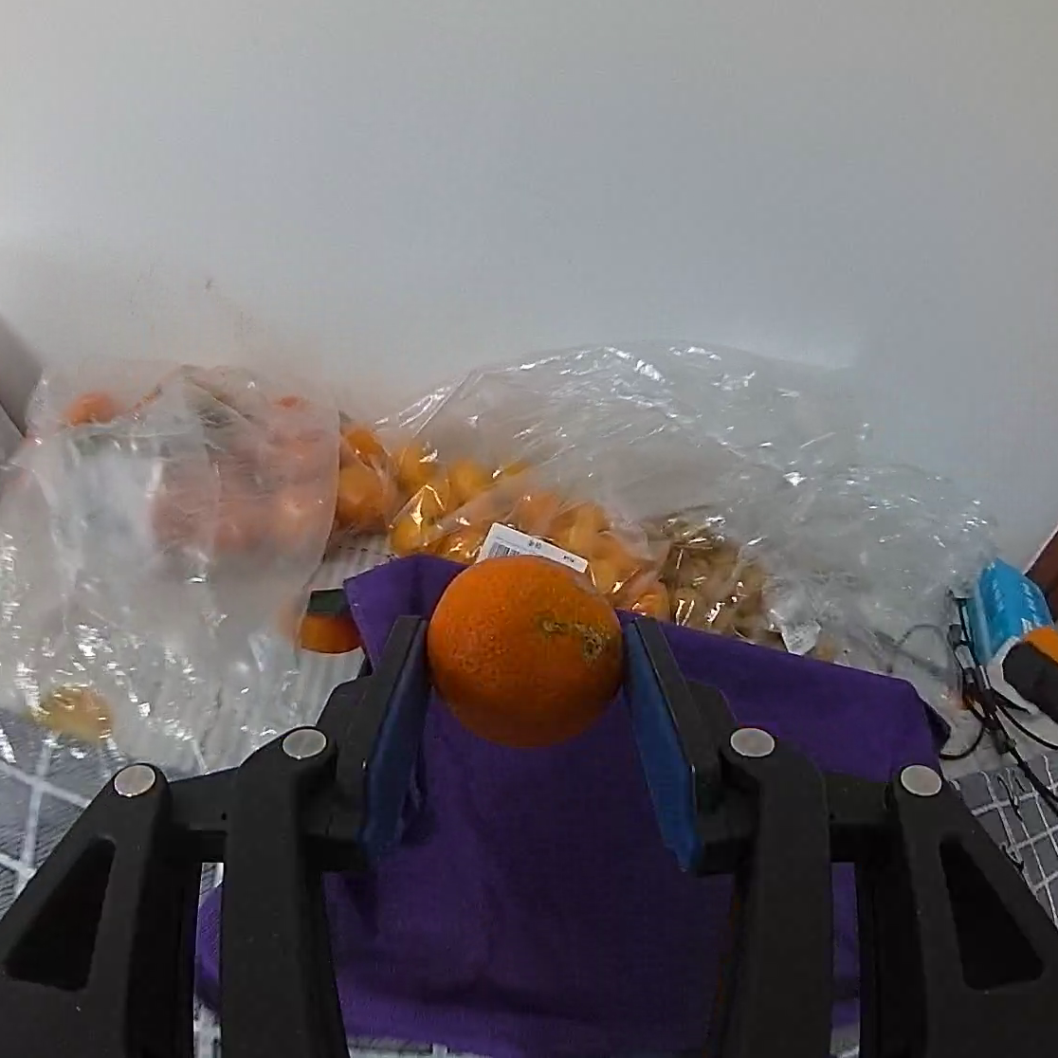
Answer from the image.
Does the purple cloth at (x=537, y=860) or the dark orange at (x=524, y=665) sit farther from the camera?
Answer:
The purple cloth
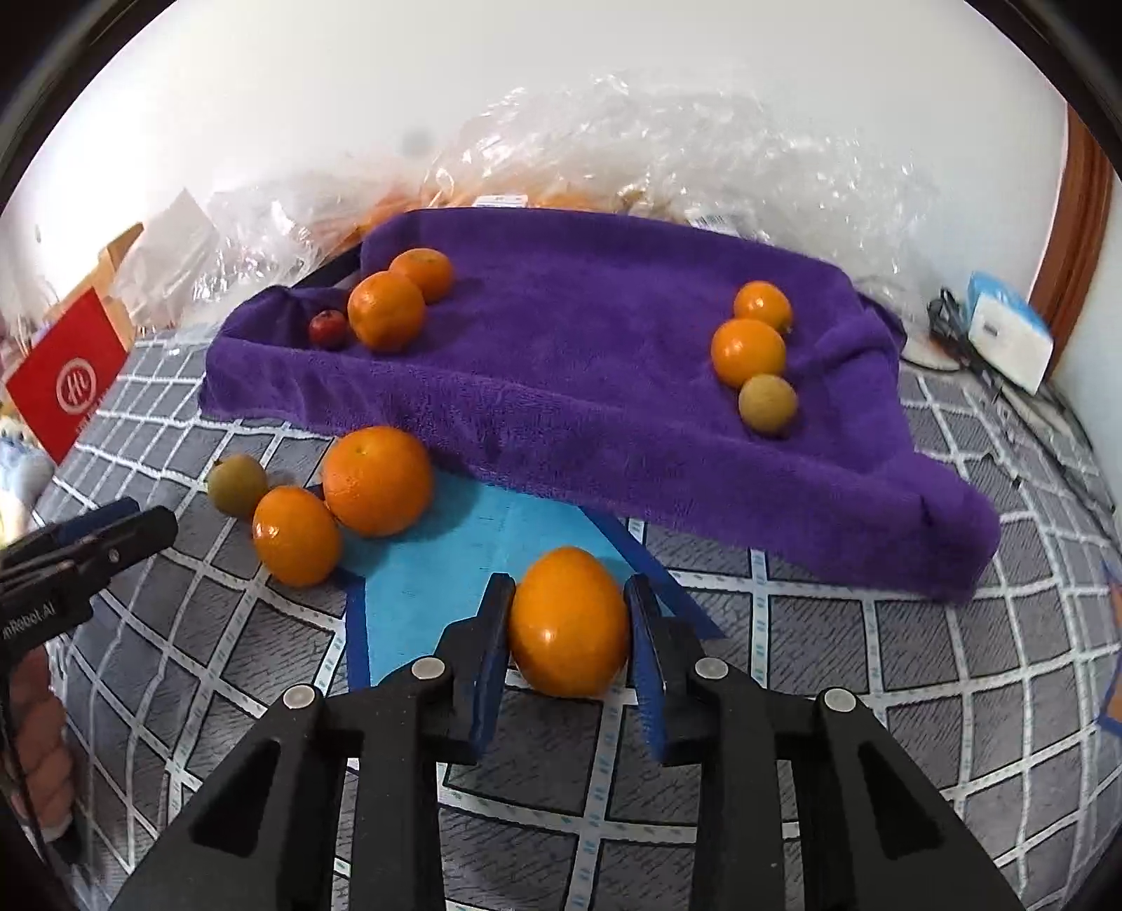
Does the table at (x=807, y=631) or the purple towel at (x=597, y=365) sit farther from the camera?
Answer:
The purple towel
